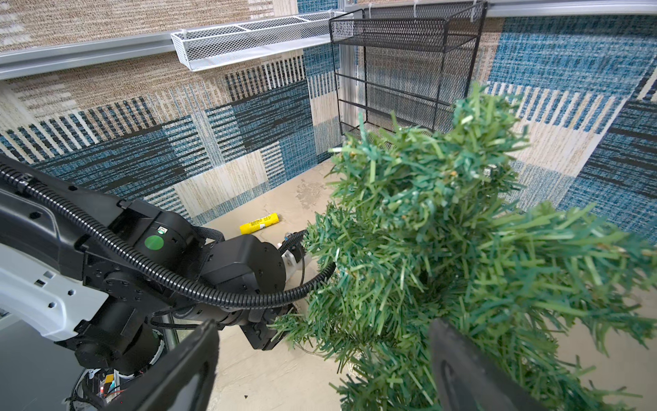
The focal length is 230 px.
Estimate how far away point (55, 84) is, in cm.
41.9
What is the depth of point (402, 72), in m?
0.657
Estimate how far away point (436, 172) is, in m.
0.108
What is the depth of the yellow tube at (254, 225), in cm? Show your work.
Physical size ≈ 10.0 cm
Edges: (240, 231), (278, 217)
Apparent size = √((278 − 240)² + (231 − 217)²) = 40 px
Distance = focal length × physical size / apparent size = 230 × 10.0 / 40 = 57.5 cm
